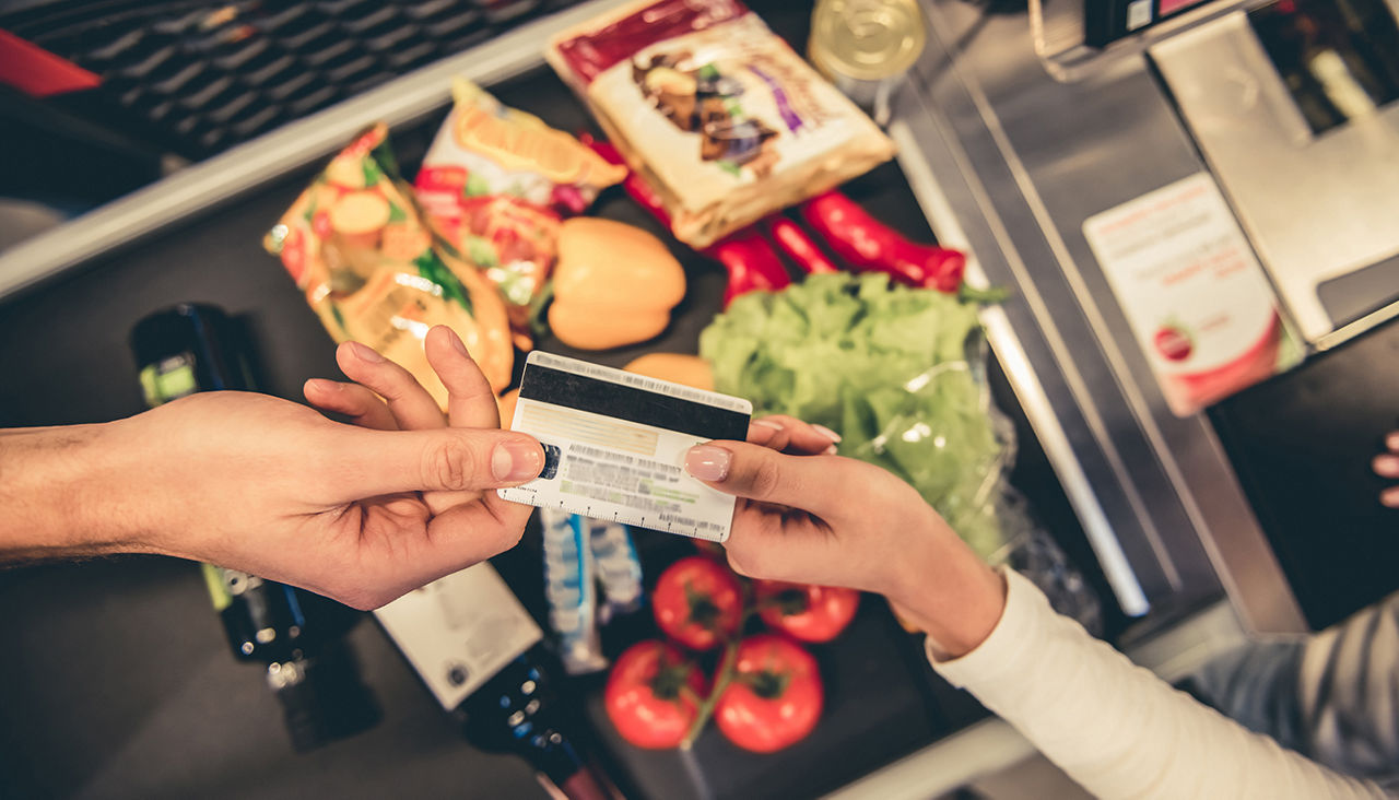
Query: Estimate the tomato on the vine at 769,695's real width, not how big it looks in the image.
A. 3 cm B. 4 cm C. 6 cm
Result: C
Query: Give me the width of the red chili pepper at 882,245, please.
A. 3 cm B. 1 cm
Result: A
Query: Depth comparison between the tomato on the vine at 769,695 and the red chili pepper at 882,245: which is farther?
A. the red chili pepper B. the tomato on the vine
Result: A
Query: For the sweater cuff at 1002,638 and the clear plastic wrapper at 895,403, which is farther from the camera?
A. the sweater cuff B. the clear plastic wrapper
Result: B
